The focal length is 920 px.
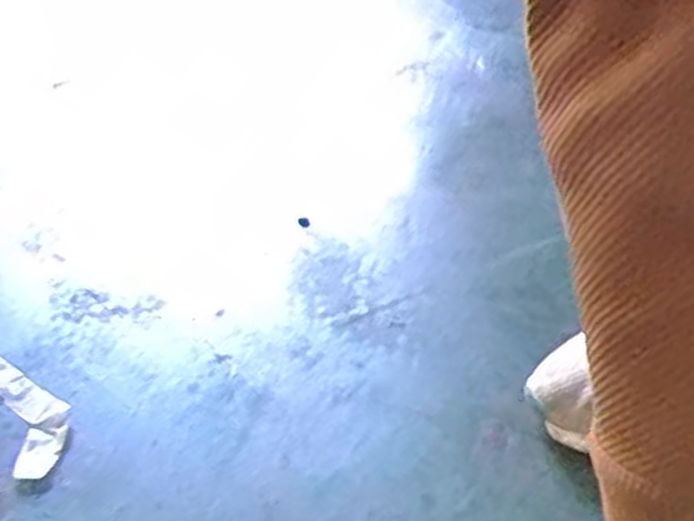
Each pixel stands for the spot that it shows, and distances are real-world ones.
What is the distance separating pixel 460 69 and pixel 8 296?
598 millimetres

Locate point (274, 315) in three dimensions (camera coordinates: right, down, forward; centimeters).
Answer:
(-5.9, 4.6, 75.5)

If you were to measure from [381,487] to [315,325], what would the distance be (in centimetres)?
17.4

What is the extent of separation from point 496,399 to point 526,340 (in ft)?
0.23

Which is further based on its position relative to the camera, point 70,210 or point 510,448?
point 70,210

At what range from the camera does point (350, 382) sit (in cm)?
69.5

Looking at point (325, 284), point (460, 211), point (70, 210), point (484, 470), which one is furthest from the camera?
point (70, 210)

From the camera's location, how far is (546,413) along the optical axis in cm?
61.4

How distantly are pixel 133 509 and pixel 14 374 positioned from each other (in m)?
0.18

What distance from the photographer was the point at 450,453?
2.063 feet

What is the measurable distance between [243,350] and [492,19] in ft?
2.18

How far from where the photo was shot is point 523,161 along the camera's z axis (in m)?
0.93

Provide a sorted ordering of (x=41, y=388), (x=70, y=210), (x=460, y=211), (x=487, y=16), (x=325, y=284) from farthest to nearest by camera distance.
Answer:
(x=487, y=16) > (x=70, y=210) > (x=460, y=211) > (x=325, y=284) > (x=41, y=388)

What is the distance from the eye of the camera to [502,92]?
3.443ft

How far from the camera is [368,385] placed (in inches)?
27.16

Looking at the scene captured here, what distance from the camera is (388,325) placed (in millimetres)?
745

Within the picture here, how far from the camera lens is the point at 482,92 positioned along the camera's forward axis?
3.480ft

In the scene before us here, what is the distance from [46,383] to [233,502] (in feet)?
0.68

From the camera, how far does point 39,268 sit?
853 millimetres

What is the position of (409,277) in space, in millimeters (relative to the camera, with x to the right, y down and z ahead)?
(53, 14, 795)

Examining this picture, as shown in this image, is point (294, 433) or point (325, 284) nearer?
point (294, 433)

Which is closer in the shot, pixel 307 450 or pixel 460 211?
pixel 307 450

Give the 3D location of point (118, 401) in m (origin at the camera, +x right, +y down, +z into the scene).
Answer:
(-0.174, 0.108, 0.697)
